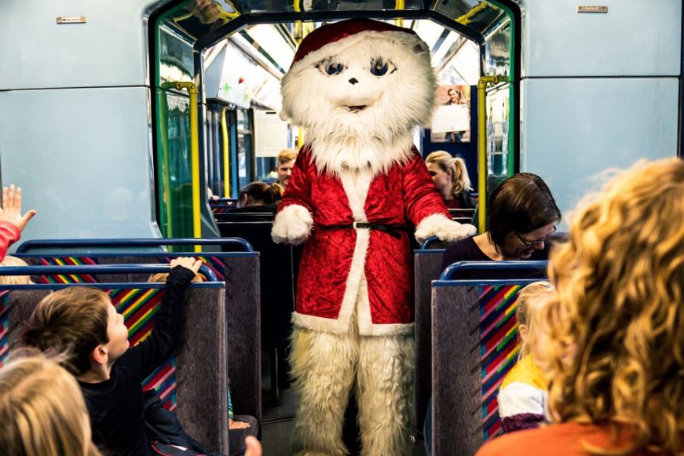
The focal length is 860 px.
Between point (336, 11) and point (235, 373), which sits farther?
point (336, 11)

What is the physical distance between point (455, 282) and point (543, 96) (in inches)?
92.6

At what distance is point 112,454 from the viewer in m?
2.26

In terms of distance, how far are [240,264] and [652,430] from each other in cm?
260

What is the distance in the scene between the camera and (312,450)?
4235 mm

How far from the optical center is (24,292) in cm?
292

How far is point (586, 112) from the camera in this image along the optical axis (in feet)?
15.7

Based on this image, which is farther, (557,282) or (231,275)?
(231,275)

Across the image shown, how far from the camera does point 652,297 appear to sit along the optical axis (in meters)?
1.15

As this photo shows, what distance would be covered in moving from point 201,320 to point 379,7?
3.74m

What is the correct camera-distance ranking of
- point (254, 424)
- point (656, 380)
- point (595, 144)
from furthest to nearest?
1. point (595, 144)
2. point (254, 424)
3. point (656, 380)

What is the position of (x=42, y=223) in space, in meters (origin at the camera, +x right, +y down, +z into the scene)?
(-1.70, -0.02, 4.88)

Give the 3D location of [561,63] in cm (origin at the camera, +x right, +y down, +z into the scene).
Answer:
(121, -90, 479)

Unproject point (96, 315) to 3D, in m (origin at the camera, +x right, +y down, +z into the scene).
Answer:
(-0.65, 0.24, 2.28)

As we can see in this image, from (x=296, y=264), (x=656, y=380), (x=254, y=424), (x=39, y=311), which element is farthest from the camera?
(x=296, y=264)

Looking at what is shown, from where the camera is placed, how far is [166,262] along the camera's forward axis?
389 cm

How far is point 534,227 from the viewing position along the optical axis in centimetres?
339

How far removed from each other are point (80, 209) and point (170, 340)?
2.32m

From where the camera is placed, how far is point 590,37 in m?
4.77

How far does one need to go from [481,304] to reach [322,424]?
167cm

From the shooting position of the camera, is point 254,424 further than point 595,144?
No

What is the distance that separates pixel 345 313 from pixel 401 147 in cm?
88

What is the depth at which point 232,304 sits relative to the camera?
3.60 m
